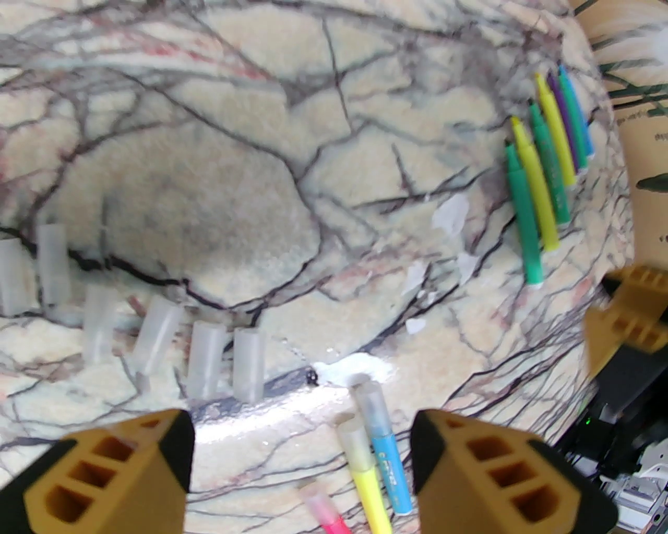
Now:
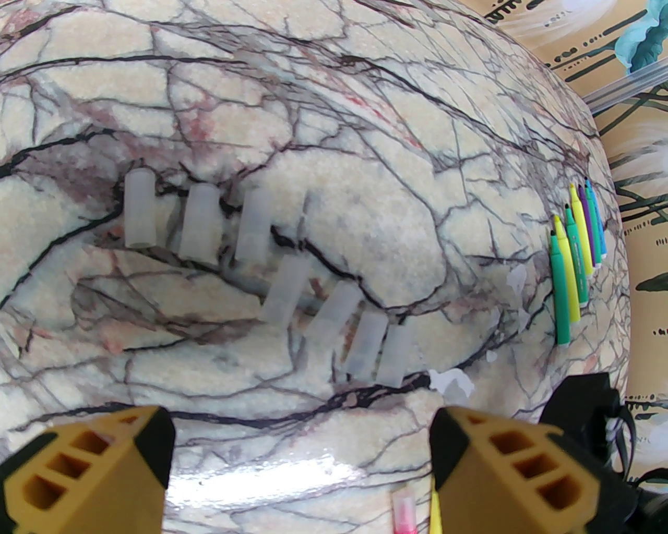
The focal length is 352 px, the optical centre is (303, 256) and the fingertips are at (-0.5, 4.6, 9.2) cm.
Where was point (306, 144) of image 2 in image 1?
[96, 138]
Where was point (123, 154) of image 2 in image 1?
out of view
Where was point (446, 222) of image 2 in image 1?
[314, 170]
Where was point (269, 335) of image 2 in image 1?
[103, 364]
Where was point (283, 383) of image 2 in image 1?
[132, 405]
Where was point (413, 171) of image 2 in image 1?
[252, 115]
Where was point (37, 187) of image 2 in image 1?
out of view
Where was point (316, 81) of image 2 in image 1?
[109, 49]
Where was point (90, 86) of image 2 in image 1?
out of view
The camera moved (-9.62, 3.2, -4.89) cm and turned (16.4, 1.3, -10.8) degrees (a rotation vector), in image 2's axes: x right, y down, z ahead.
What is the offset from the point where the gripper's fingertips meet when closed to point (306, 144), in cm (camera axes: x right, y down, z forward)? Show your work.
Match in image 1: (96, 138)
Lens distortion: too large to triangulate
Depth ≈ 19.8 cm
Right of the camera ≈ 0.2 cm
Down from the camera ≈ -6.6 cm
Offset = (right, down, depth) - fingertips = (0.2, -6.6, 19.8) - (-0.5, 4.6, 9.2) = (0.7, -11.2, 10.6) cm
Between the fingers? no
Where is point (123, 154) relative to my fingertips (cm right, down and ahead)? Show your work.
Match in image 1: out of view, so can't triangulate
Depth ≈ 15.7 cm
Right of the camera ≈ -9.3 cm
Down from the camera ≈ -5.3 cm
Offset = (right, down, depth) - fingertips = (-9.3, -5.3, 15.7) - (-0.5, 4.6, 9.2) = (-8.8, -9.9, 6.5) cm
Between the fingers? no
